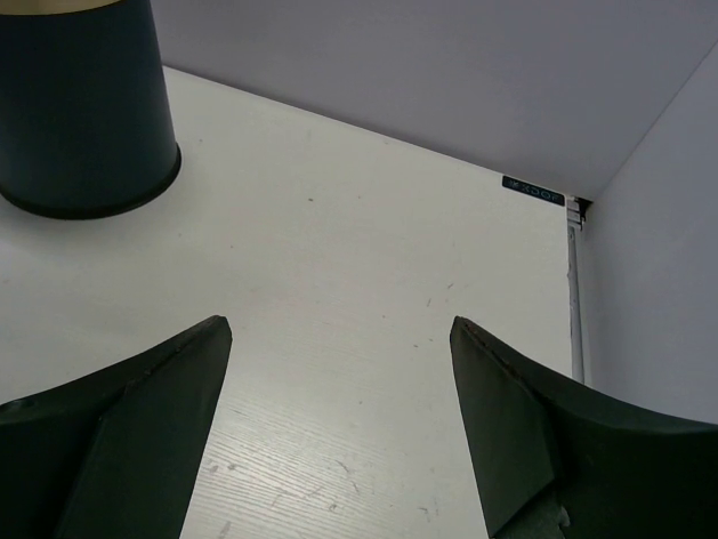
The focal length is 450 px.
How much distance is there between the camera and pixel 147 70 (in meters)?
0.512

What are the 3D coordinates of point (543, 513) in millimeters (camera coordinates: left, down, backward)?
(-33, 44, -78)

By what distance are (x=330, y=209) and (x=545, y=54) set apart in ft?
1.242

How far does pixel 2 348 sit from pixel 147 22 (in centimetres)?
37.5

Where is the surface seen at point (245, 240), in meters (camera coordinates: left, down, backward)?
(0.147, -0.038, -0.584)

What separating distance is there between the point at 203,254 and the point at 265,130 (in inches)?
11.10

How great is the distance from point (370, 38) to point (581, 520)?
2.413ft

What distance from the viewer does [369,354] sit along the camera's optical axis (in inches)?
19.90

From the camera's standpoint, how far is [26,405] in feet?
0.240

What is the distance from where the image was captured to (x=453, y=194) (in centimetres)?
71.6

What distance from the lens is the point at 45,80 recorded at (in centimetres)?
43.9

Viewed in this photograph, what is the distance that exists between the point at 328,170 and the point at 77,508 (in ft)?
2.164

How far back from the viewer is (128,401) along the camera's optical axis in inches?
3.26

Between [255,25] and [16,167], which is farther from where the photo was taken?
[255,25]

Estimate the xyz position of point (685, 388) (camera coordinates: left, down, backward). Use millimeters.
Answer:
(-318, 116, -428)

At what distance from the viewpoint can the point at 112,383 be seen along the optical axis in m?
0.087

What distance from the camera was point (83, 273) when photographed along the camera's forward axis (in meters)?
0.511

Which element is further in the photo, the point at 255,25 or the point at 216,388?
the point at 255,25

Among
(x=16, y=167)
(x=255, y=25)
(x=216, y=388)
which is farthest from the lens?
(x=255, y=25)

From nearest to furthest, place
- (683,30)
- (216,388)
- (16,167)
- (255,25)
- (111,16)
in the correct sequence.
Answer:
(216,388)
(111,16)
(16,167)
(683,30)
(255,25)

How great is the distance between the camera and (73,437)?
2.65 inches

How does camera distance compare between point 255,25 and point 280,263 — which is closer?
point 280,263
